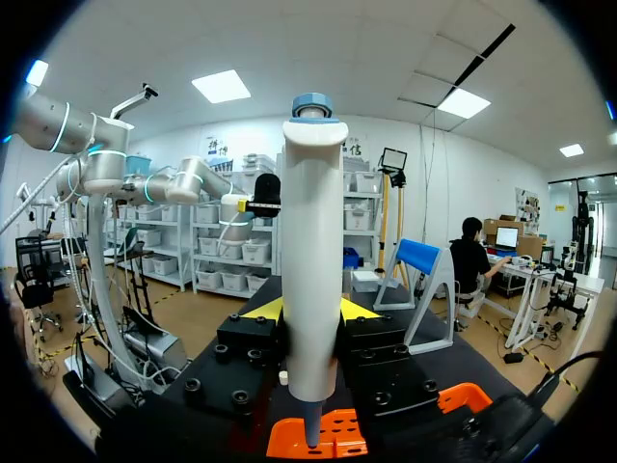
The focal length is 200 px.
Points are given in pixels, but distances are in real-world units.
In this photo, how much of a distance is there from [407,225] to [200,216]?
279.6cm

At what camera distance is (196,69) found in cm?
144.0

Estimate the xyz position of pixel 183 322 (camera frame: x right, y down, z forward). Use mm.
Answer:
(-1301, 982, 1580)

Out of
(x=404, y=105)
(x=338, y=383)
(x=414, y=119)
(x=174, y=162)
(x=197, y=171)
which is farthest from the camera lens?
(x=174, y=162)

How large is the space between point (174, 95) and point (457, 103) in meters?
3.67

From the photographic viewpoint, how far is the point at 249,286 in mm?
2336

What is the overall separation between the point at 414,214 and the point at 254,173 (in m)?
2.21

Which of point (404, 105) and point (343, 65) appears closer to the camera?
point (343, 65)

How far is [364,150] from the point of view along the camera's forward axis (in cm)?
268.0

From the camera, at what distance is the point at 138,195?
667 mm

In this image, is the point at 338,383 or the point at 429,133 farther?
the point at 429,133

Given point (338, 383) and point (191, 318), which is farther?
point (191, 318)

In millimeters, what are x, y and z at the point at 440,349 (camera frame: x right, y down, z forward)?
(330, 322, 376)

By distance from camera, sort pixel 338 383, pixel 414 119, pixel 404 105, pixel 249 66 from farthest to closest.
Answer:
pixel 414 119
pixel 404 105
pixel 249 66
pixel 338 383

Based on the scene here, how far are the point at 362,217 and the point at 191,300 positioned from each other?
230.2cm

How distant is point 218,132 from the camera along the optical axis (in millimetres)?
2796

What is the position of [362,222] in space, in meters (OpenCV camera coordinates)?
(0.550, -0.033, 2.180)

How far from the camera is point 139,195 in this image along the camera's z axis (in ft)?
2.19

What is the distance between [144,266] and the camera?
2.43 meters

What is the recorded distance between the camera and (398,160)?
6.364 ft

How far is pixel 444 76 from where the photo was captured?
136.3 centimetres

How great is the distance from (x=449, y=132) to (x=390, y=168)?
188.2cm

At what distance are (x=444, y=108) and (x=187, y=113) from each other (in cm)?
372.4
